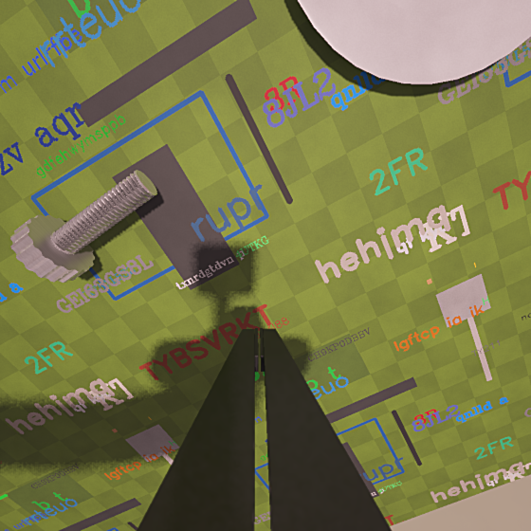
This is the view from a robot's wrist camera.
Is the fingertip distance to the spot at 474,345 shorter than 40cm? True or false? True.
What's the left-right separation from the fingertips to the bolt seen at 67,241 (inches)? About 5.1in left, I think.
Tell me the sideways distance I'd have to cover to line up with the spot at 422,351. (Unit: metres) 0.161m right, more or less.
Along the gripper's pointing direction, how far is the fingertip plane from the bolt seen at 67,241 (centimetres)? Around 6.2cm to go.
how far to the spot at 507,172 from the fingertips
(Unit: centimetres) Roughly 23.5cm.
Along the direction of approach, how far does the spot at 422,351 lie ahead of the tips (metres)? Around 0.101m forward.
